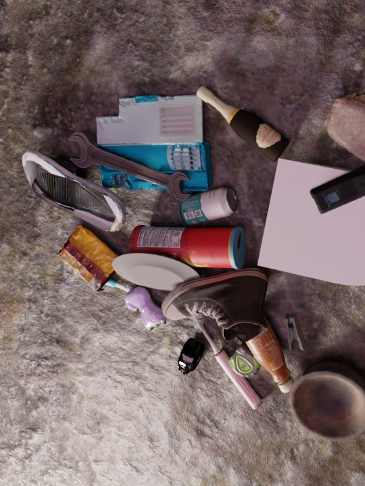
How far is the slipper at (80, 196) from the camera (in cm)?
126.1
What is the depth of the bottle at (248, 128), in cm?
108.8
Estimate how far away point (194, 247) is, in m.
1.16
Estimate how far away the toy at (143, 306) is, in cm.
133.1
